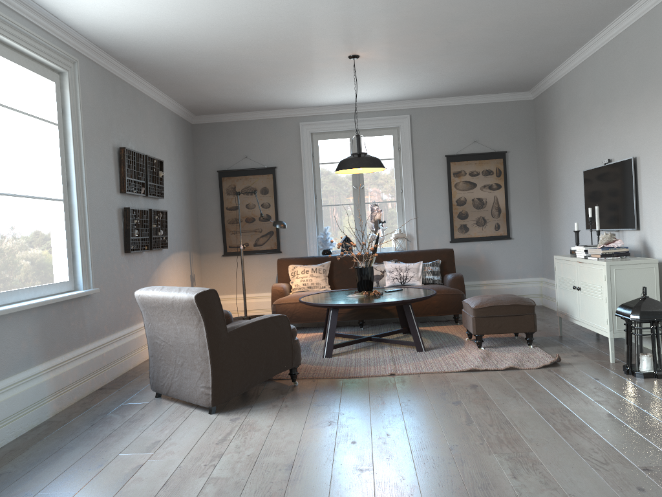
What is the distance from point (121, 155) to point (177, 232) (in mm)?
1702

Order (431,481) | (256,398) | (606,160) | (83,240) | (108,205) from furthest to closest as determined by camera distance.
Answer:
(606,160)
(108,205)
(83,240)
(256,398)
(431,481)

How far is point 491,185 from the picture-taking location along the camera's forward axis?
739 centimetres

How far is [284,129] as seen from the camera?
24.8ft

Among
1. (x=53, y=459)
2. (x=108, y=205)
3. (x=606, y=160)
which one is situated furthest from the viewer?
(x=606, y=160)

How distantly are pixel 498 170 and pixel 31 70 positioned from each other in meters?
5.44

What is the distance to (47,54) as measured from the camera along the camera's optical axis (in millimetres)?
4048

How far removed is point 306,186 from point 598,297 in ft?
13.4

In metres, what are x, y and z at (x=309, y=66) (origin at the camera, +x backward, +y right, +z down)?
(-5.62, -0.21, -1.75)

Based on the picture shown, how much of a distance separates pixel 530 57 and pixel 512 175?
6.31ft

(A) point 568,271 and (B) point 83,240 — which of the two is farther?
(A) point 568,271

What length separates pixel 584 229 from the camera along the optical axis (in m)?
5.96

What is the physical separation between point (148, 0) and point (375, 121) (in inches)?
159

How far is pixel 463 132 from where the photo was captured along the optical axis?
24.4ft

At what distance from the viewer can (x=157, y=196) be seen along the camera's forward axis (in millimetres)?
5984

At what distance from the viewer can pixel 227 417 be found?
353 cm

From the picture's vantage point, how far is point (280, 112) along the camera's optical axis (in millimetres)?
7504

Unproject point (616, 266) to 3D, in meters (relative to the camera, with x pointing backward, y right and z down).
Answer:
(-4.25, 2.12, 0.16)

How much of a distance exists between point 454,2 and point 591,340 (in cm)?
313

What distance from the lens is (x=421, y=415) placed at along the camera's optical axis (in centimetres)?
336

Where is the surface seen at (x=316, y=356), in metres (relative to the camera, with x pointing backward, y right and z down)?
(-5.08, -0.13, 0.99)

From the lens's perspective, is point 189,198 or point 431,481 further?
point 189,198

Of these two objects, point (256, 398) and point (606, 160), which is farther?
point (606, 160)
